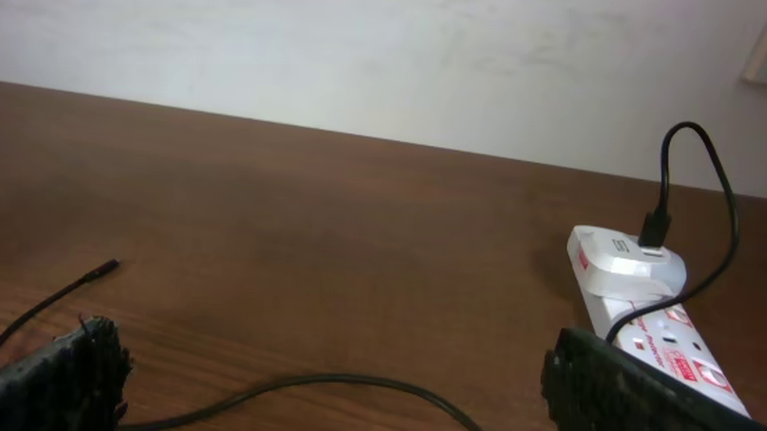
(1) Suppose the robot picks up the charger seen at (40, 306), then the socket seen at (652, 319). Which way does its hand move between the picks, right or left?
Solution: Right.
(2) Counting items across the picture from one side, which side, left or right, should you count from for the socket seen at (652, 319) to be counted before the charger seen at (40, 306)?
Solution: Right.
